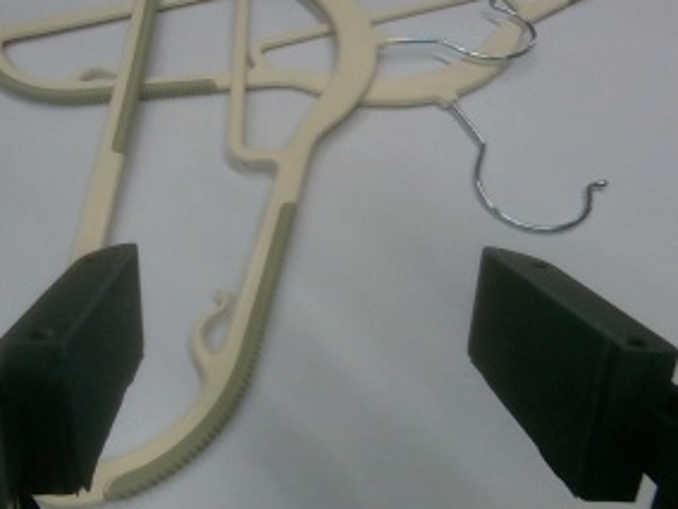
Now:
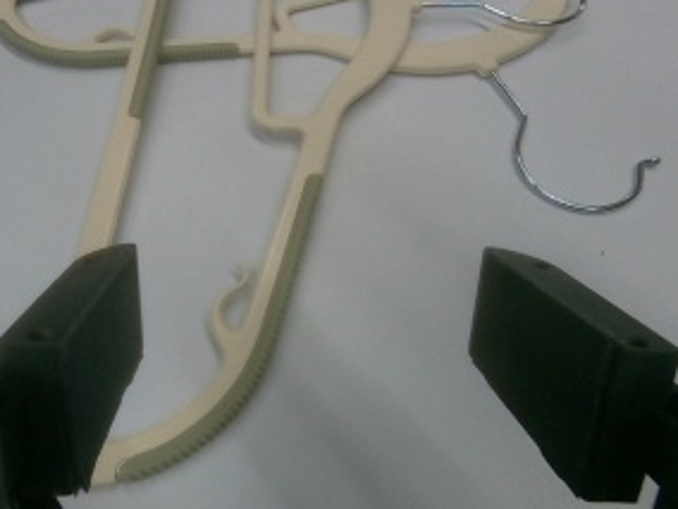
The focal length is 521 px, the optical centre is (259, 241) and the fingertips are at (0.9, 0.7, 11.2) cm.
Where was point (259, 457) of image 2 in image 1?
[241, 473]
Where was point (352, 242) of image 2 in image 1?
[325, 266]
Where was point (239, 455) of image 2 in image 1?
[221, 473]
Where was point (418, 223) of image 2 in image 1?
[388, 246]
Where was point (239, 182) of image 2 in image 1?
[218, 212]
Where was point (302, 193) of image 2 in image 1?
[277, 221]
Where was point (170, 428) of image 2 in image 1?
[155, 448]
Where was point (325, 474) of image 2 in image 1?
[305, 487]
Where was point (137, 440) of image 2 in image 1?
[124, 461]
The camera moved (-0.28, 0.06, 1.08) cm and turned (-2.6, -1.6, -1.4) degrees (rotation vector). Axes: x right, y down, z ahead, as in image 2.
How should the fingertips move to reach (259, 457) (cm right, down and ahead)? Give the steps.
In image 1: (241, 473)
Lens distortion: small
With the camera's turn undone = (241, 473) rotated by (2.6, 1.6, 1.4) degrees = (250, 445)
Disparity in y = 445 - 457 = -12 px
Pixels from centre = 445 - 241 = 204 px
Depth = (focal length * move down - pixels from centre * move ahead) / disparity = (521 * 0.06 - 204 * 1.08) / (-12) = (31.26 - 220.32) / (-12) = -189.06 / (-12) = 15.8 cm
Right of the camera = (x - centre x) * depth / focal length = (259 - 259) * 15.8 / 521 = 0.0 cm
Down from the camera = (y - centre y) * depth / focal length = (457 - 241) * 15.8 / 521 = 6.6 cm
Offset = (right, down, depth) - fingertips = (0.0, 6.6, 15.8) - (0.9, 0.7, 11.2) = (-0.9, 5.9, 4.6) cm
Between the fingers? no
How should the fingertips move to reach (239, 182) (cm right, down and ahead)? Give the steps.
In image 1: (218, 212)
Lens distortion: small
With the camera's turn undone = (218, 212) rotated by (2.6, 1.6, 1.4) degrees = (234, 187)
Disparity in x = 234 - 239 = -5 px, too small to triangulate
Estimated depth: about 20.4 cm
Right of the camera = (x - centre x) * depth / focal length = (239 - 259) * 20.4 / 521 = -0.8 cm
Down from the camera = (y - centre y) * depth / focal length = (182 - 241) * 20.4 / 521 = -2.3 cm
Offset = (right, down, depth) - fingertips = (-0.8, -2.3, 20.4) - (0.9, 0.7, 11.2) = (-1.7, -3.0, 9.2) cm
Between the fingers? no
